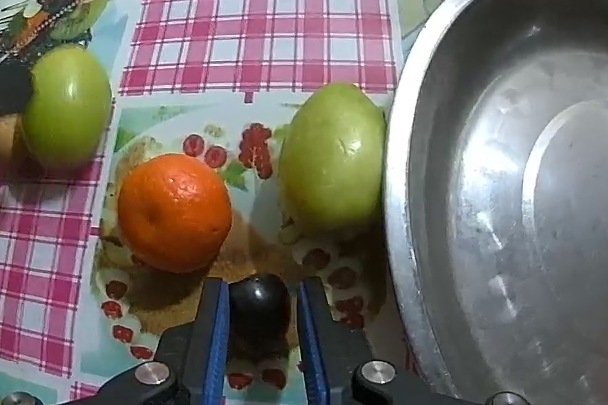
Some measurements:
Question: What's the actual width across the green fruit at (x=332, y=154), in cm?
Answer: 3.2 centimetres

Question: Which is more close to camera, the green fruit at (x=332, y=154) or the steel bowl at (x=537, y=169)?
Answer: the green fruit

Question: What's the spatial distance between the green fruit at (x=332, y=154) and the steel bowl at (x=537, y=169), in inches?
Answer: 3.6 inches

